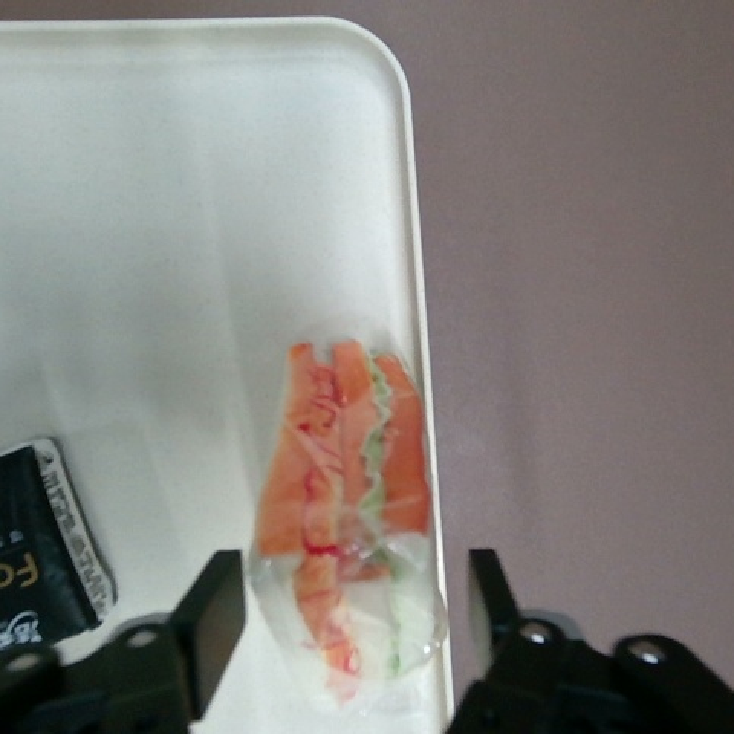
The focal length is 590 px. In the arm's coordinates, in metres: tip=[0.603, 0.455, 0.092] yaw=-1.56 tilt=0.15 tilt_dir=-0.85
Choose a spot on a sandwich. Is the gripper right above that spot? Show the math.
Sandwich: at (347, 505)
Going straight down, the gripper lands at: (357, 554)
Error right in the image ≈ -0.002 m
Error up in the image ≈ 0.012 m
Image right, in the arm's axes = (cos(yaw), sin(yaw)) = (cos(-1.56), sin(-1.56)) = (0.011, -1.000)
Image up, in the arm's axes = (-sin(yaw), cos(yaw)) = (1.000, 0.011)
Move = error right * image right + error up * image up = -0.002 * (0.011, -1.000) + 0.012 * (1.000, 0.011) = (0.012, 0.002) m
New position = tip + move = (0.603, 0.455) + (0.012, 0.002) = (0.615, 0.457) m
Length of the move = sqrt(0.012^2 + 0.002^2) = 0.012 m
Lined up (within 0.02 m)? 0.012 < 0.02, so yes
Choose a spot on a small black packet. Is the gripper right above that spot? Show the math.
Small black packet: at (2, 558)
Going straight down, the gripper lands at: (357, 554)
Error right in the image ≈ -0.125 m
Error up in the image ≈ -0.014 m
Image right, in the arm's axes = (cos(yaw), sin(yaw)) = (cos(-1.56), sin(-1.56)) = (0.011, -1.000)
Image up, in the arm's axes = (-sin(yaw), cos(yaw)) = (1.000, 0.011)
Move = error right * image right + error up * image up = -0.125 * (0.011, -1.000) + (-0.014) * (1.000, 0.011) = (-0.015, 0.125) m
New position = tip + move = (0.603, 0.455) + (-0.015, 0.125) = (0.588, 0.580) m
Length of the move = sqrt((-0.015)^2 + 0.125^2) = 0.126 m
Lined up (within 0.02 m)? 0.126 >= 0.02, so no
